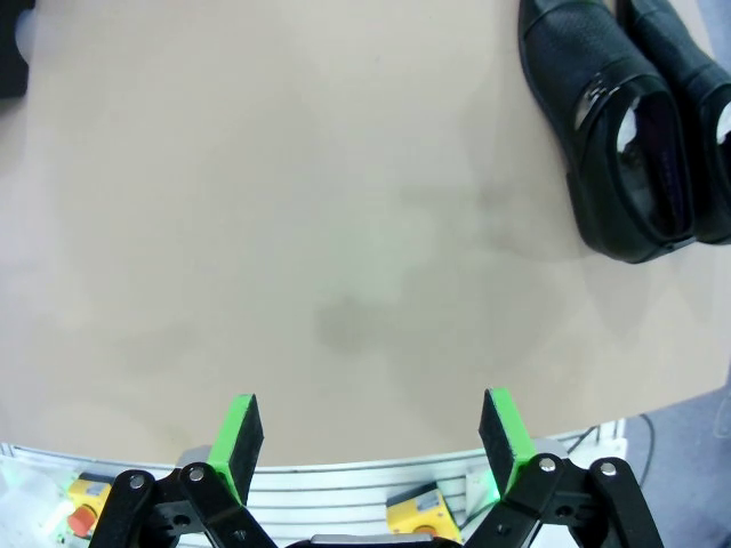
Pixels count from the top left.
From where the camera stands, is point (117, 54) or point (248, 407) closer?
point (248, 407)

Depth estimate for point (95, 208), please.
31.1 cm

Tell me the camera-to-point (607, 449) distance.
47.6 cm

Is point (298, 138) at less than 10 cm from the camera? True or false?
false

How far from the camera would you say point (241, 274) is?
31.9 cm

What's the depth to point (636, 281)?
31.9 cm

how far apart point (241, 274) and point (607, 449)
51.9 cm

